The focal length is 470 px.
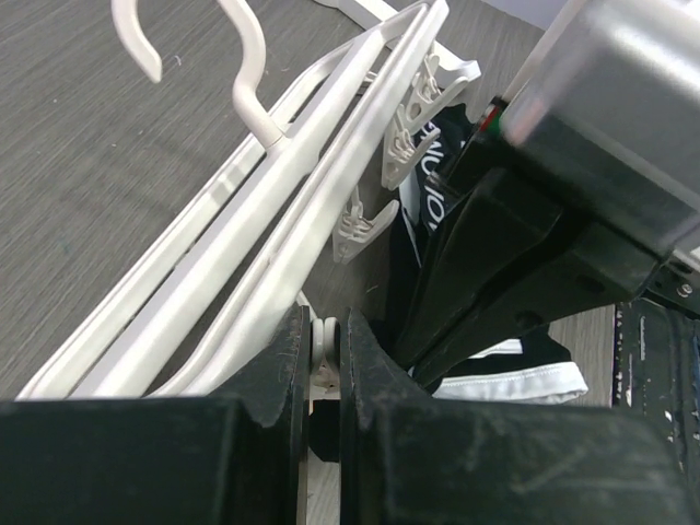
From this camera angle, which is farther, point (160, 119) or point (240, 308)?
point (160, 119)

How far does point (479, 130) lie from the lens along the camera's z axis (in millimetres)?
135

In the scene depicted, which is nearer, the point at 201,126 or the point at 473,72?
the point at 201,126

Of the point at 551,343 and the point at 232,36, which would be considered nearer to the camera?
the point at 551,343

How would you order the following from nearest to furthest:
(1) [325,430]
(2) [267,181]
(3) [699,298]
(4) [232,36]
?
(2) [267,181]
(1) [325,430]
(3) [699,298]
(4) [232,36]

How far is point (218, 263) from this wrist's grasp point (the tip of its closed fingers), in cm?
4.1

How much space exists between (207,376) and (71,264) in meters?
0.189

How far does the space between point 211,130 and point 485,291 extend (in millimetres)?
259

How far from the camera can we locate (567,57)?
8.2 centimetres

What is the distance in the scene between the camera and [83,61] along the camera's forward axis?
34.8 centimetres

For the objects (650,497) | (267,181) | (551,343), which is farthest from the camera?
(551,343)

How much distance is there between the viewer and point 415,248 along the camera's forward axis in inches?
12.14

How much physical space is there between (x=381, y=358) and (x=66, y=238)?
0.247 meters

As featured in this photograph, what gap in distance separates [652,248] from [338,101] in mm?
127

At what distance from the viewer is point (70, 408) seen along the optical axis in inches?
1.30

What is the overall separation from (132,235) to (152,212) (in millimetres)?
21

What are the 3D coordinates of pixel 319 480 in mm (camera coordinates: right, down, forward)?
(-16, 112, 240)

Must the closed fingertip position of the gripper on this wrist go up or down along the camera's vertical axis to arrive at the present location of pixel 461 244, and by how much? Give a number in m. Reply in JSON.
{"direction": "up", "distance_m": 0.025}

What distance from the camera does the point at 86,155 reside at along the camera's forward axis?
0.306 meters

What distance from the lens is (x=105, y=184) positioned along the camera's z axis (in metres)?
0.298

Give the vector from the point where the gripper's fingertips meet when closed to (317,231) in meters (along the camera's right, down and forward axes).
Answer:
(-0.001, -0.029, 0.007)

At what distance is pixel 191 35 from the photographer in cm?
39.9

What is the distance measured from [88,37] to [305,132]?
0.291 metres

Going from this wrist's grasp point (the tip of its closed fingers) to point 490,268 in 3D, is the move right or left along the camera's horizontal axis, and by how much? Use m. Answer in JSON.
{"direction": "right", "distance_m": 0.054}

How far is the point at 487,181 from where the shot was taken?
0.131 metres

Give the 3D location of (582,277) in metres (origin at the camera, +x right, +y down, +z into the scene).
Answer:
(0.065, 0.004, 0.135)

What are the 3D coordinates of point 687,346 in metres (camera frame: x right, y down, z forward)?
(0.250, 0.062, 0.358)
